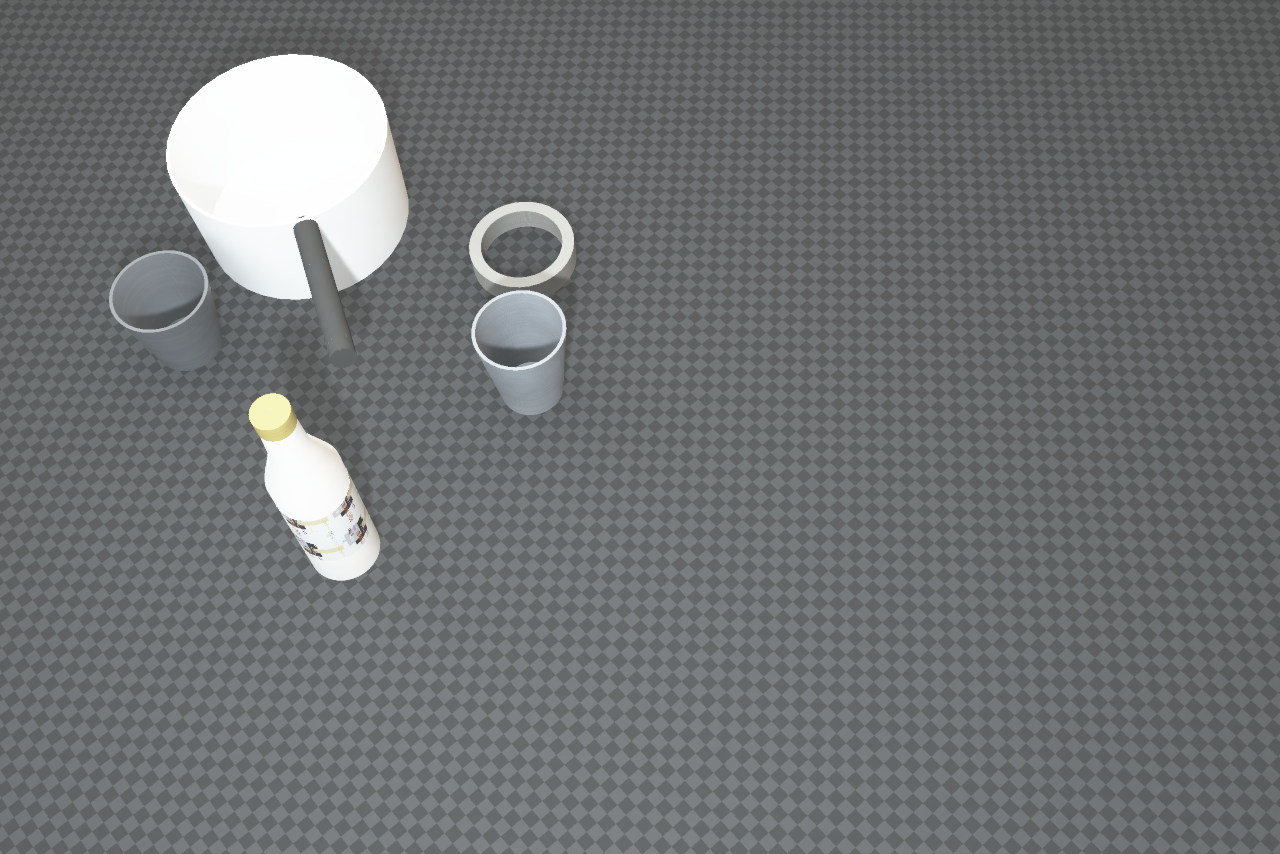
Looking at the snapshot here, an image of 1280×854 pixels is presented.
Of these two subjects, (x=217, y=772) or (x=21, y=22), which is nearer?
(x=217, y=772)

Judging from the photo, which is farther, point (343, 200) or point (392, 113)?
point (392, 113)

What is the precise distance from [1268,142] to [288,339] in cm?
94.3

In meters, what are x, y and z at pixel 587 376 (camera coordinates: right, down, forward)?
(-0.047, -0.045, 1.303)

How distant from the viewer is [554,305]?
4.028ft

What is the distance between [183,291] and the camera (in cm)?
132.9

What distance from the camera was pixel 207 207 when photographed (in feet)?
4.59

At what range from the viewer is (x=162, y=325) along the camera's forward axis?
1344 mm

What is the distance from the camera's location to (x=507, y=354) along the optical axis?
4.227 feet

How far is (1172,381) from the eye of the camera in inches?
49.92

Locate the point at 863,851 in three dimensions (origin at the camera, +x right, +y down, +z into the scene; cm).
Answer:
(16.7, 31.6, 108.6)

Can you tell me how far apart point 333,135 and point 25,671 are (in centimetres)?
58.6

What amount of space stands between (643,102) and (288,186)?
360 mm

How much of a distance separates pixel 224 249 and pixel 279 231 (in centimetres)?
7.9

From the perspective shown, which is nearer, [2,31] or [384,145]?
[384,145]

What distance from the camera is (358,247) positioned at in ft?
4.37

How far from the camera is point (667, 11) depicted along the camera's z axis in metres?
1.52
